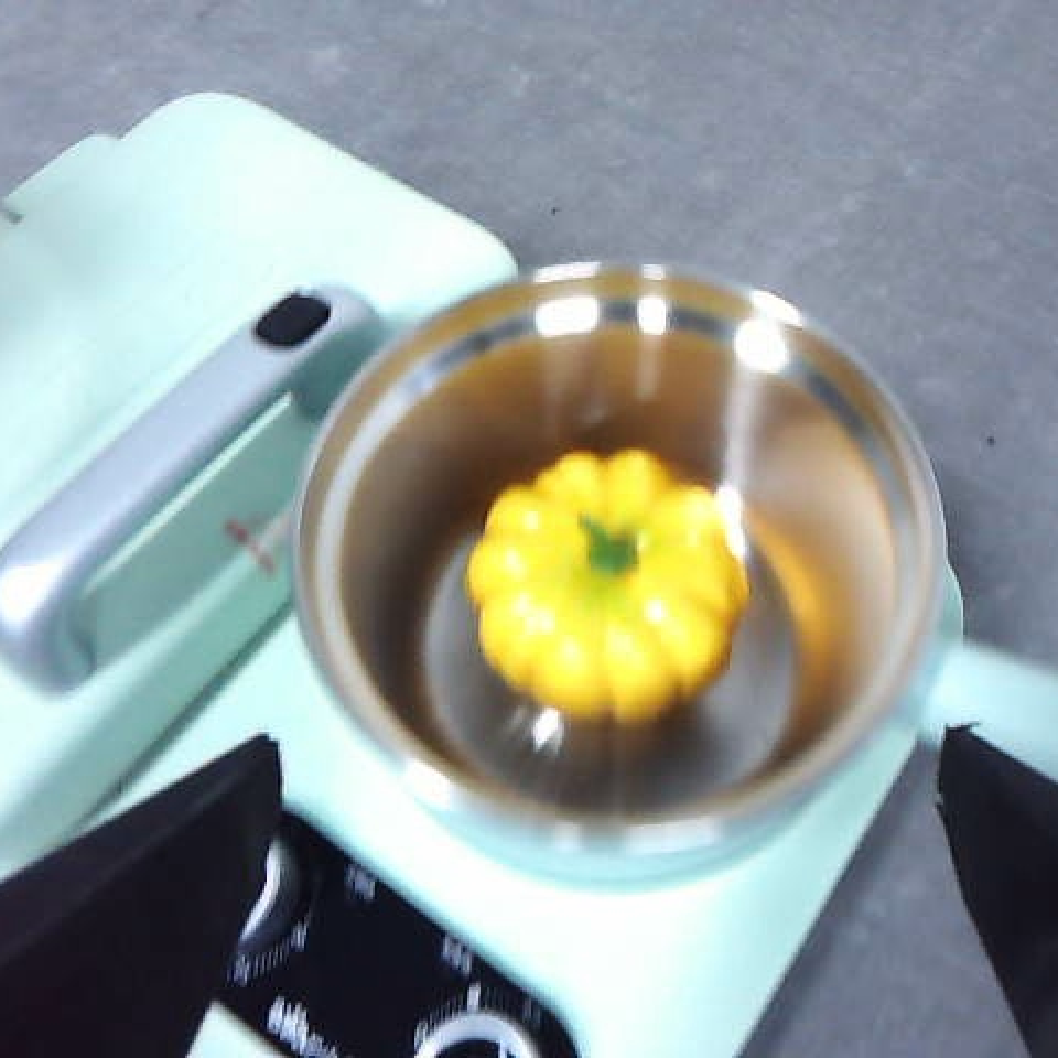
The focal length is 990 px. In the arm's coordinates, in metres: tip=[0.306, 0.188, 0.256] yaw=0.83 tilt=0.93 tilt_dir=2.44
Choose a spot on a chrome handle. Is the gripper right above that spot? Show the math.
Chrome handle: pixel (305, 347)
Where the gripper would land: (635, 976)
Gap right in the picture ≈ -0.090 m
Gap up in the picture ≈ 0.148 m
Picture right, in the arm's axes = (cos(yaw), sin(yaw)) = (cos(0.83), sin(0.83)) = (0.675, 0.738)
Picture up, in the arm's axes = (-sin(yaw), cos(yaw)) = (-0.738, 0.675)
Move = gap right · picture right + gap up · picture up = -0.090 · (0.675, 0.738) + 0.148 · (-0.738, 0.675) = (-0.170, 0.033) m
New position = tip + move = (0.306, 0.188) + (-0.170, 0.033) = (0.136, 0.221) m
Distance to move = √((-0.170)² + 0.033²) = 0.173 m
Lined up (within 0.02 m)? 0.173 ≥ 0.02, so no
